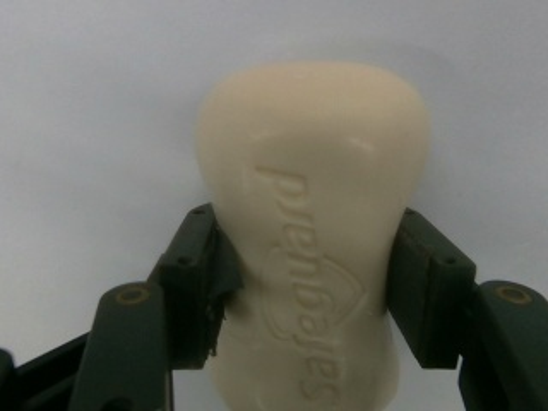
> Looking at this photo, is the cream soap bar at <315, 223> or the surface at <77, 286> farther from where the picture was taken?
The surface at <77, 286>
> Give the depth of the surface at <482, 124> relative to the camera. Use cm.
10.1cm
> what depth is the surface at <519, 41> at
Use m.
0.095m
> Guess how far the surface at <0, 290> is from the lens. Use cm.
13.3cm
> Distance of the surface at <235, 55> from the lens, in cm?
10.2cm
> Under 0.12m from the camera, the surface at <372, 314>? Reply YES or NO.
YES
